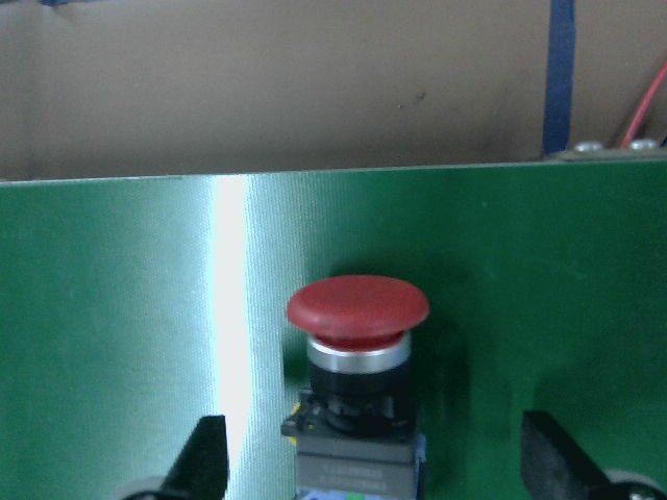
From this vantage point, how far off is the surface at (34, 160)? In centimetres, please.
About 25.1cm.
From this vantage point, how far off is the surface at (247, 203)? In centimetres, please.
About 15.7cm.
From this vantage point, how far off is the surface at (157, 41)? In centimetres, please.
About 22.9cm.
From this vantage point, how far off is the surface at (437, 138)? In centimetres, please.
About 20.9cm.
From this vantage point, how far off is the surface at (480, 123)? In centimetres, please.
About 20.5cm.
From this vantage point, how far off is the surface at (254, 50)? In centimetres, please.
About 22.0cm.
